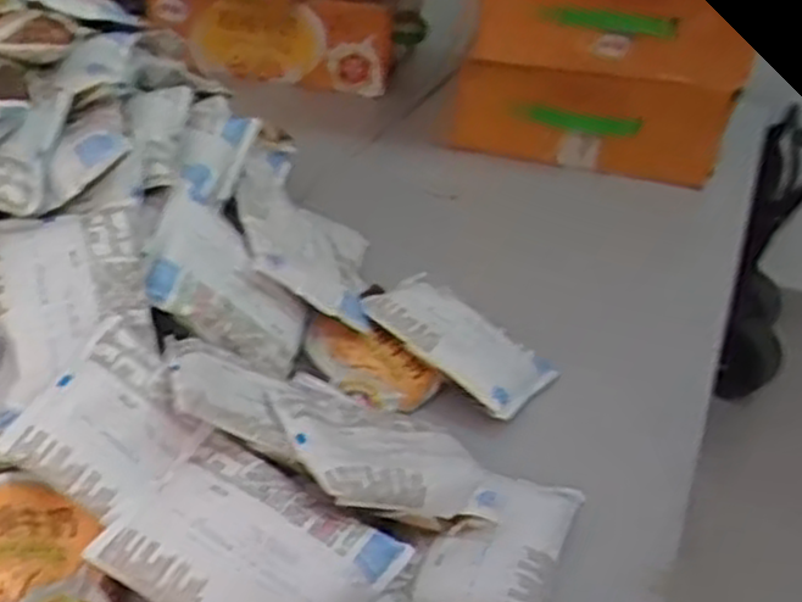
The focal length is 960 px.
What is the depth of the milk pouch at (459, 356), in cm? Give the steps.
Endpoints: (369, 294), (518, 413)
Physical span ~ 13.3 cm
Span in the image = sqrt((518 - 369)**2 + (413 - 294)**2) = 191 px
Depth = focal length * physical span / span in the image = 960 * 13.3 / 191 = 66.8 cm
